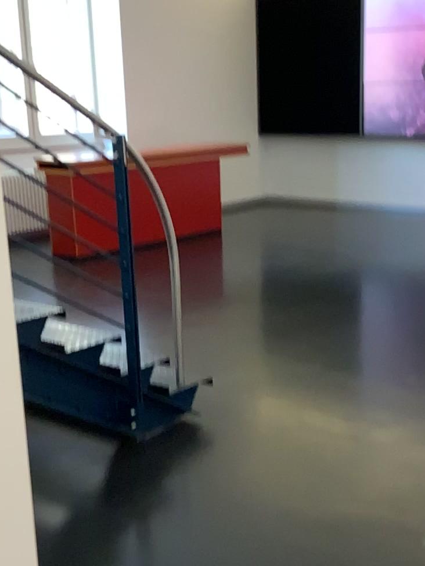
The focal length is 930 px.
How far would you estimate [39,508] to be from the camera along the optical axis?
11.3ft

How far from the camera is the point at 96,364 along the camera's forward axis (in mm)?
3917

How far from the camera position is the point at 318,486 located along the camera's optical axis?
11.8 feet

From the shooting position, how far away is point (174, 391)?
418cm

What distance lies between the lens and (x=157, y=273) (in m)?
4.22

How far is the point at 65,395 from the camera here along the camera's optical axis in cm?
388

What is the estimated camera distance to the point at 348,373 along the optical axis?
488cm

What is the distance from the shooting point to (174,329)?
434cm

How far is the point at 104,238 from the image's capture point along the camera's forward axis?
12.2ft

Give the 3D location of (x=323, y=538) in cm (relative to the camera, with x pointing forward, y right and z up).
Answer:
(317, 38, -89)
